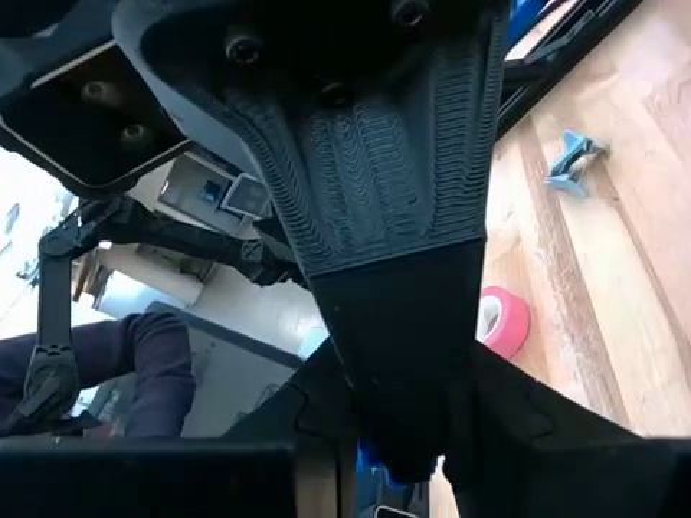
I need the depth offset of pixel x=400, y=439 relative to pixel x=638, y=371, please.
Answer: About -20.2 centimetres
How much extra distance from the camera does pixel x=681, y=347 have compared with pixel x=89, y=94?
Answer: About 15.2 centimetres
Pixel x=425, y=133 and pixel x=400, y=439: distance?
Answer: About 5.2 centimetres
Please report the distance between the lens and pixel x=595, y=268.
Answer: About 35.0 centimetres
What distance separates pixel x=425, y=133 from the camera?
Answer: About 7.3 centimetres
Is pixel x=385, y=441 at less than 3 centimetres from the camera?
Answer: No
